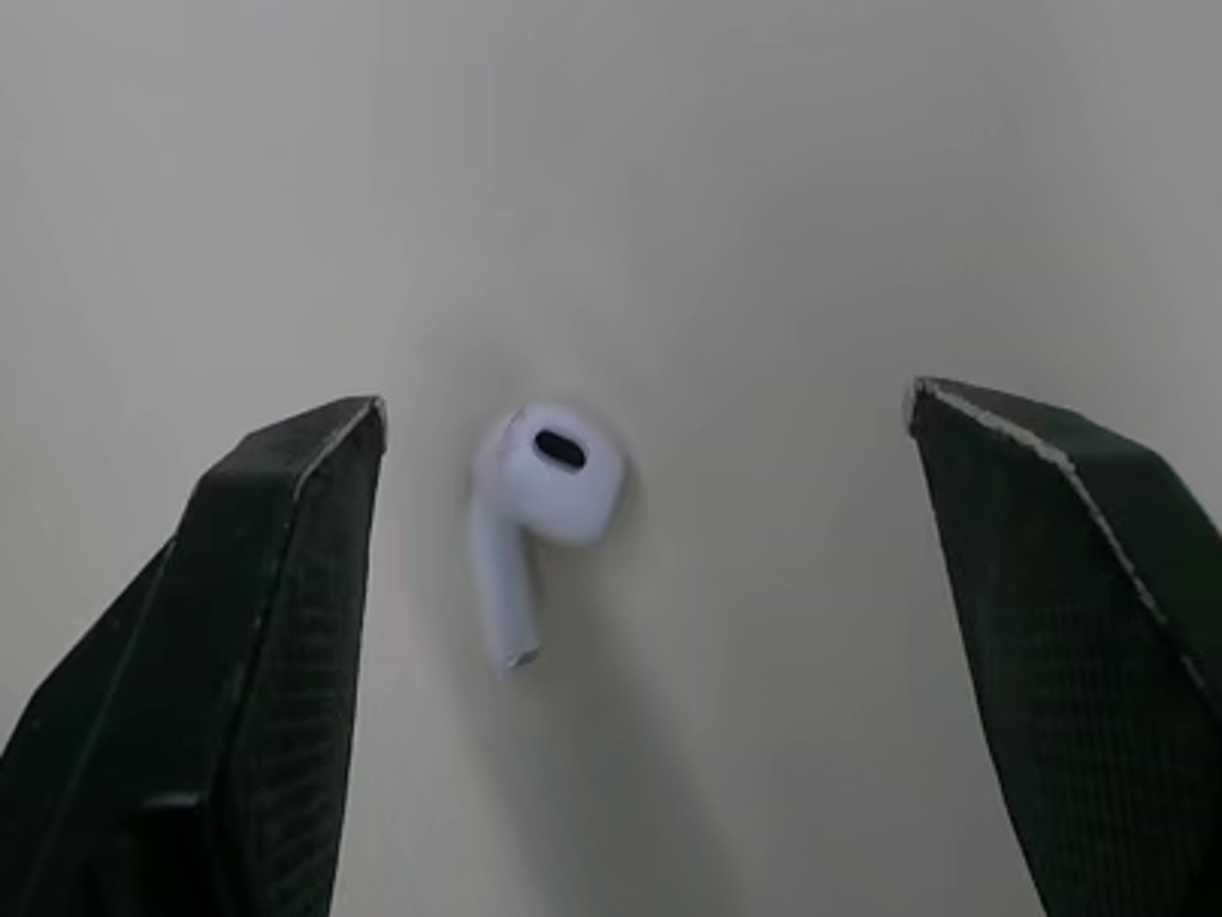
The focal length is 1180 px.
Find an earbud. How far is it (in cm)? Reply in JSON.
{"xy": [545, 473], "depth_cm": 13.6}
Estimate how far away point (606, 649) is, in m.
0.14
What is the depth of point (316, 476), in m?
0.08
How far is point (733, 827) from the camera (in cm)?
13.5
